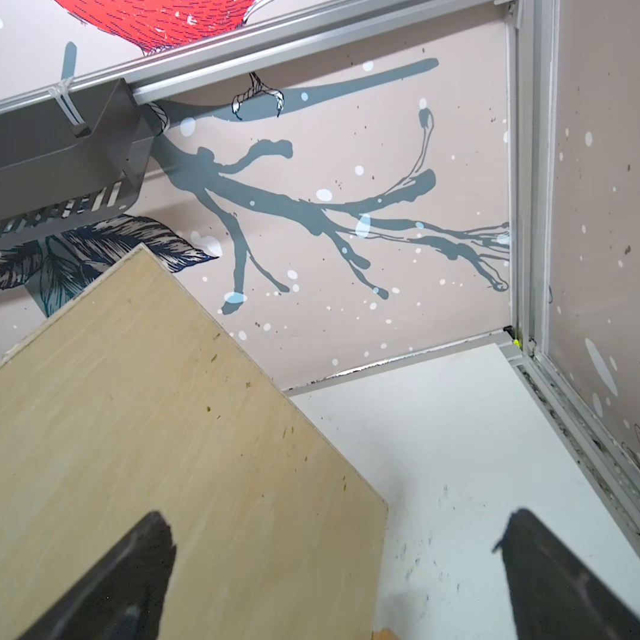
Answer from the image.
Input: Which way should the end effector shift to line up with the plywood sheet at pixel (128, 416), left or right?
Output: From what I can see, left.
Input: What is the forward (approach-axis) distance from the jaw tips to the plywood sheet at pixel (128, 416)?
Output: That'd be 107 mm.
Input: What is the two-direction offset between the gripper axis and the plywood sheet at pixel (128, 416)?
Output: Go 116 mm to the left and 62 mm down.
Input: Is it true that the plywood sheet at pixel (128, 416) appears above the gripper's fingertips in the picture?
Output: Yes.
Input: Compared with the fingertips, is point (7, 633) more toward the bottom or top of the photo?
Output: Point (7, 633) is closer to the bottom edge than the fingertips.
